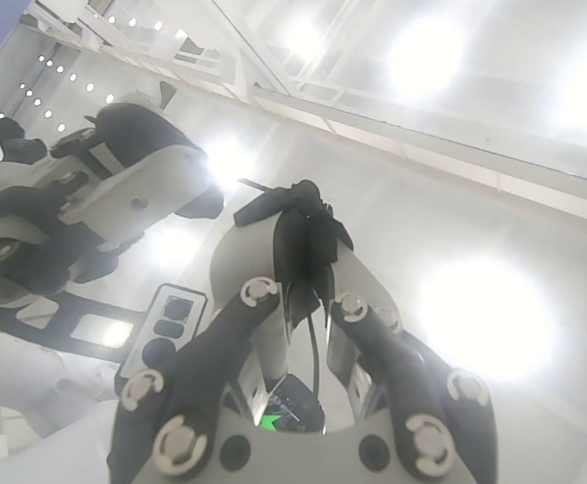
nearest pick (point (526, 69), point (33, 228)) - Point (33, 228).
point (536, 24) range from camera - 2.54 m.
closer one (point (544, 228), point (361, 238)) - Point (544, 228).
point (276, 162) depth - 3.98 m.
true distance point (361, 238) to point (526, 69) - 1.98 m.
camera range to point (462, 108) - 2.62 m.
